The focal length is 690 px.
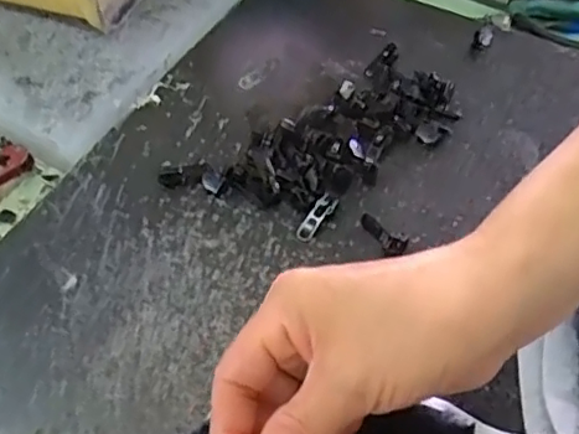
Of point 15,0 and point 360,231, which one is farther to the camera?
point 15,0

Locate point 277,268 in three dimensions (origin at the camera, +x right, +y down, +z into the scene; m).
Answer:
(-0.006, 0.025, 0.335)

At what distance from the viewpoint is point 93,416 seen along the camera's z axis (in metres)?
0.297

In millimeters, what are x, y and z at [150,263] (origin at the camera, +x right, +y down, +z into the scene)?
(-67, 23, 341)

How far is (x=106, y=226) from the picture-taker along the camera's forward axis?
353 mm

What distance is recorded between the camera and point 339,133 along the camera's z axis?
0.376 metres

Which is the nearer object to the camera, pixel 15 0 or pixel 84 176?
pixel 84 176

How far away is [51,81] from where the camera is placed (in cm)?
41.8

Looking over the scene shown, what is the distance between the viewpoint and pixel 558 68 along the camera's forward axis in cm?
40.6

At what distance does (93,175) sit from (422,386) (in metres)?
0.225

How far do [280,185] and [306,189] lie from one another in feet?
0.045

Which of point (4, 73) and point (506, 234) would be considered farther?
point (4, 73)

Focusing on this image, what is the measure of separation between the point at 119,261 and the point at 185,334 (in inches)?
2.12

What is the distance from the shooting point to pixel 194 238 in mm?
348

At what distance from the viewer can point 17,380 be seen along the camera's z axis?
0.308m

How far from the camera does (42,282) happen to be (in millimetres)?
336

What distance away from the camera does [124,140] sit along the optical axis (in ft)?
1.272

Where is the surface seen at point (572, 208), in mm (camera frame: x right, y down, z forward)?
(97, -3, 235)

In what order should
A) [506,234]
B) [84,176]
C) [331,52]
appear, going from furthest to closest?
[331,52] > [84,176] > [506,234]

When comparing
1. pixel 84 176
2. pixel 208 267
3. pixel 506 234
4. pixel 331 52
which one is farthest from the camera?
pixel 331 52

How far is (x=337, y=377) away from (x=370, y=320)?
0.84 inches

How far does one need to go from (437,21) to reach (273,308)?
0.268m

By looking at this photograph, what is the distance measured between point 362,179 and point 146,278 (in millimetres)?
120
